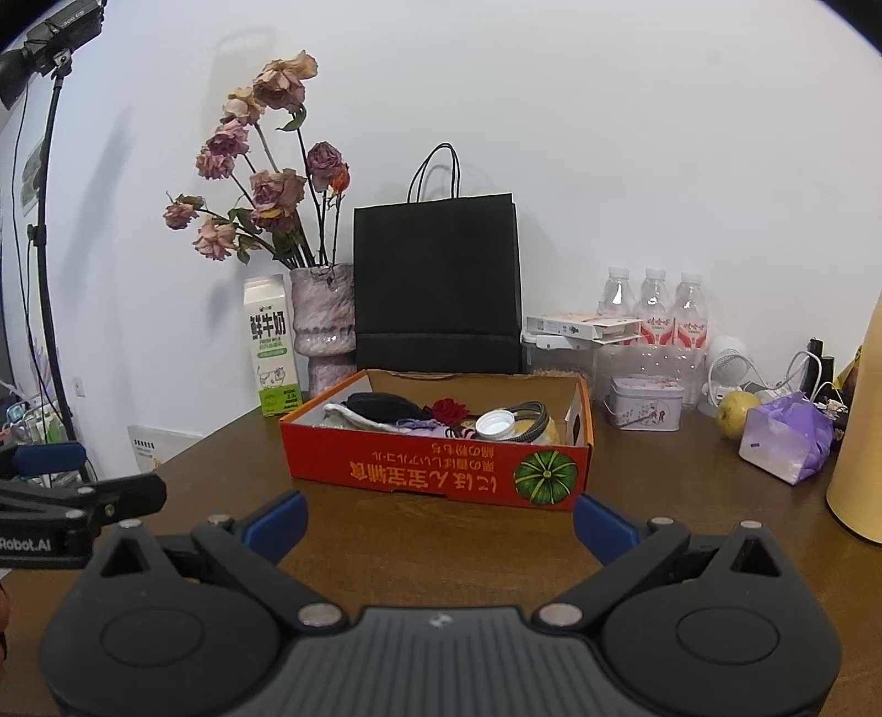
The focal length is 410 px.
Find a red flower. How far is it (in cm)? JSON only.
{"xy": [455, 412], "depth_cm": 57.1}
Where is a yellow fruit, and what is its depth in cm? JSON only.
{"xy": [733, 409], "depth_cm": 45.1}
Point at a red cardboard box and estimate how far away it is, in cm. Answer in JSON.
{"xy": [457, 469], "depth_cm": 38.3}
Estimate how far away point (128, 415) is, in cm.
106.2
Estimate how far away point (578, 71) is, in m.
0.50
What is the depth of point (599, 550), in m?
0.11
